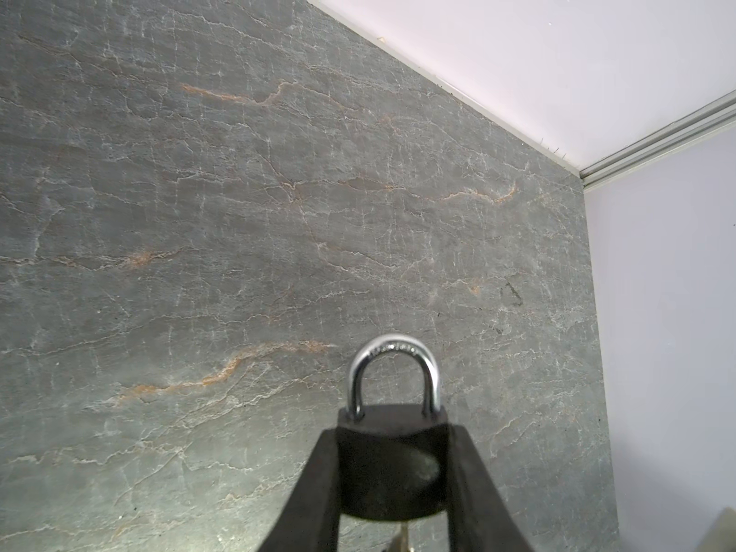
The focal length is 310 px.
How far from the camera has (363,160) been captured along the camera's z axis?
1.295ft

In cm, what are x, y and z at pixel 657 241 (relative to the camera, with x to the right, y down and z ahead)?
(52.1, -5.9, 52.6)

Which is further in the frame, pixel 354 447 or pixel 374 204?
pixel 374 204

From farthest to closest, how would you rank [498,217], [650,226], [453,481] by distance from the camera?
[650,226] > [498,217] > [453,481]

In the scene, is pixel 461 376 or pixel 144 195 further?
pixel 461 376

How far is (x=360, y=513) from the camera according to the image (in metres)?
0.087

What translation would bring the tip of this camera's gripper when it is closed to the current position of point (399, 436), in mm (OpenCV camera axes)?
(4, -9, -11)

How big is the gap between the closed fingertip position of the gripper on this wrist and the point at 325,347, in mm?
236

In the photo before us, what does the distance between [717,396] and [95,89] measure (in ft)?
2.704

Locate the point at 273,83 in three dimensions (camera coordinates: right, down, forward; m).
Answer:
(-0.107, -0.208, 0.362)

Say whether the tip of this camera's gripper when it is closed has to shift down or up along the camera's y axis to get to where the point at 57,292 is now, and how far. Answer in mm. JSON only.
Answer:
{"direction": "up", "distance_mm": 38}

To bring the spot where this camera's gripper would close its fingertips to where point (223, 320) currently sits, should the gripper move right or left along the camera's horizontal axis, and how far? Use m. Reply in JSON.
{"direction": "left", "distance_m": 0.134}

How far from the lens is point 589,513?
0.442m

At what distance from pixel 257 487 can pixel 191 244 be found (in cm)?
20.7

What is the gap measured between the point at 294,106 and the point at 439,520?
1.533ft

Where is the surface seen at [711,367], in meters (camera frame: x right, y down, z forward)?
(0.515, 0.129, 0.434)

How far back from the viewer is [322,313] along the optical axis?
1.084 ft

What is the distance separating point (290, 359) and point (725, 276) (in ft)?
2.112

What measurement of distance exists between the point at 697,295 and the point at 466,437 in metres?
0.628

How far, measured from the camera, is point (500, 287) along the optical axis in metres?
0.457

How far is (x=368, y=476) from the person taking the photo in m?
0.085

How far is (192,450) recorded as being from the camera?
0.261m

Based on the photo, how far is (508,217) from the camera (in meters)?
0.499

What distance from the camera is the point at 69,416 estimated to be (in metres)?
0.236

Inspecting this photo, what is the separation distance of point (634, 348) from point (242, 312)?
24.69 inches

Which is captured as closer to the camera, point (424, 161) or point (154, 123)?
point (154, 123)

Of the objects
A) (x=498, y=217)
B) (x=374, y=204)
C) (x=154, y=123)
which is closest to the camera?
(x=154, y=123)
